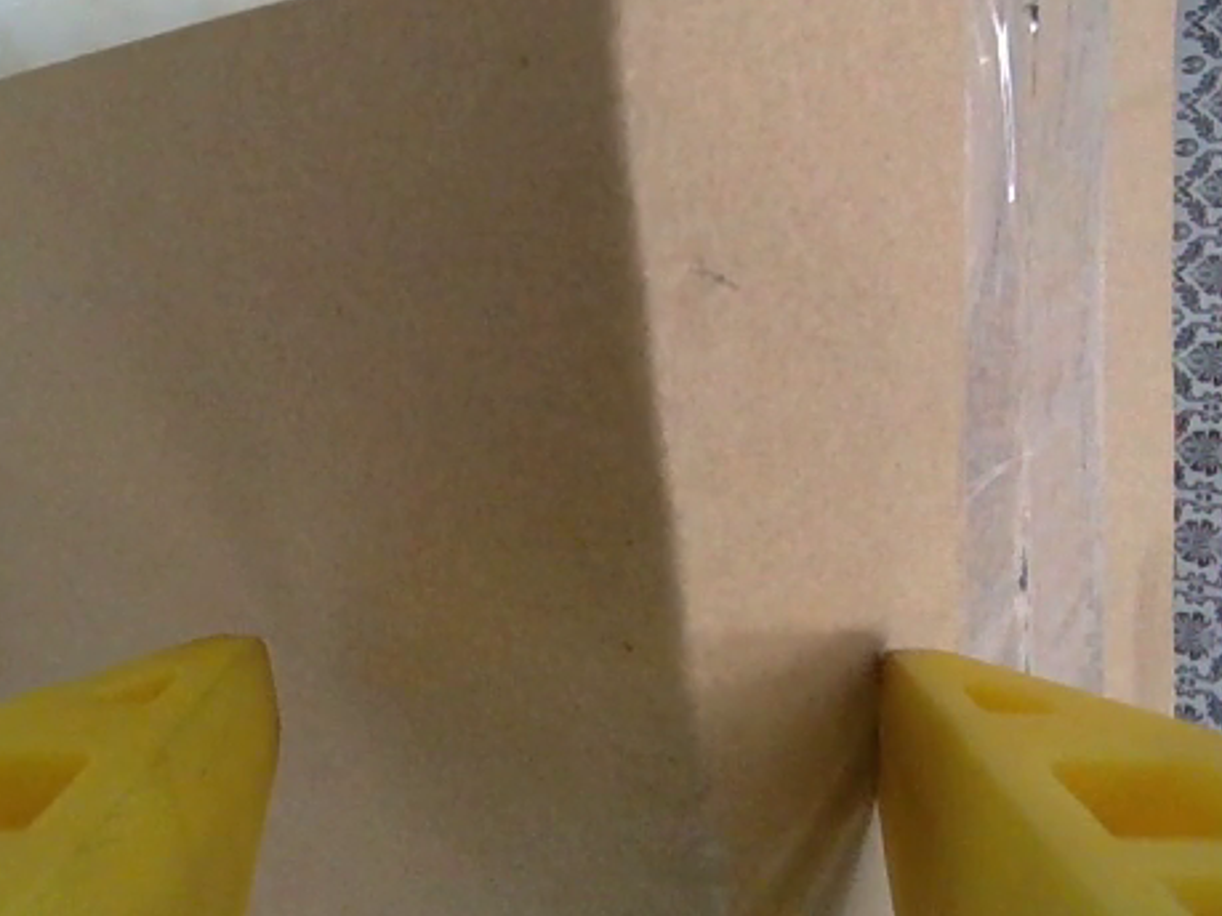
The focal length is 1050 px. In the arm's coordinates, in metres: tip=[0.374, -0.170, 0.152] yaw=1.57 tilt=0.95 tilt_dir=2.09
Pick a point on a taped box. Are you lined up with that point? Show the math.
Taped box: at (624, 323)
Going straight down, the gripper lands at: (566, 694)
Error right in the picture ≈ -0.016 m, ignoring height (the point only appears right of the landing spot because of the viewpoint)
Error up in the picture ≈ 0.034 m
Picture right, in the arm's axes = (cos(yaw), sin(yaw)) = (cos(1.57), sin(1.57)) = (0.001, 1.000)
Picture up, in the arm's axes = (-sin(yaw), cos(yaw)) = (-1.000, 0.001)
Move = error right × picture right + error up × picture up = -0.016 × (0.001, 1.000) + 0.034 × (-1.000, 0.001) = (-0.034, -0.016) m
Goal = tip + move = (0.374, -0.170) + (-0.034, -0.016) = (0.340, -0.186) m
Length of the move = √((-0.034)² + (-0.016)²) = 0.038 m
Lined up (within 0.02 m)? 0.038 ≥ 0.02, so no
